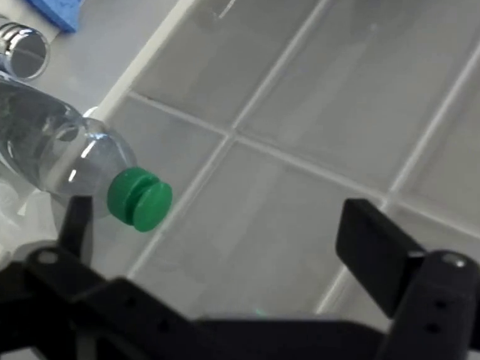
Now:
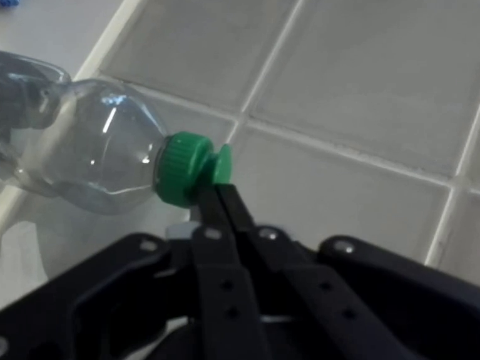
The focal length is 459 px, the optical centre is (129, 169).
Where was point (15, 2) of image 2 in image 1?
[73, 30]
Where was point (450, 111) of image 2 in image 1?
[398, 137]
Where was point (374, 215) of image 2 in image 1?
[318, 217]
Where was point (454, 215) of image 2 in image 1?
hidden
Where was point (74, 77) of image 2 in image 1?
[109, 91]
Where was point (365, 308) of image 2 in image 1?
on the gripper
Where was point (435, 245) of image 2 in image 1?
hidden
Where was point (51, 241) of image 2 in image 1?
hidden
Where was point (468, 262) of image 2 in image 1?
hidden
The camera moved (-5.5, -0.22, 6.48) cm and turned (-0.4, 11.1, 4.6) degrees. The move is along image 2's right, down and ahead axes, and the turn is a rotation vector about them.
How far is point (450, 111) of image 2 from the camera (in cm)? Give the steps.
Match in image 1: (398, 137)
Lens distortion: small
With the camera's turn undone = (398, 137) rotated by (0.4, -11.1, -4.6) degrees = (287, 120)
Shift in x = 287 − 450 = -163 px
Pixels from centre = 287 − 129 = 158 px
Depth = (focal length × move right − pixels from centre × move ahead) / shift = (459 × (-5.5) − 158 × 6.48) / (-163) = (-2524.5 − 1023.84) / (-163) = -3548.34 / (-163) = 21.8 cm
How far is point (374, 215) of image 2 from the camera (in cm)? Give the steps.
Match in image 1: (318, 217)
Lens distortion: small
With the camera's turn undone = (318, 217) rotated by (0.4, -11.1, -4.6) degrees = (223, 200)
Shift in x = 223 − 374 = -151 px
Pixels from centre = 223 − 129 = 94 px
Depth = (focal length × move right − pixels from centre × move ahead) / shift = (459 × (-5.5) − 94 × 6.48) / (-151) = (-2524.5 − 609.12) / (-151) = -3133.62 / (-151) = 20.8 cm
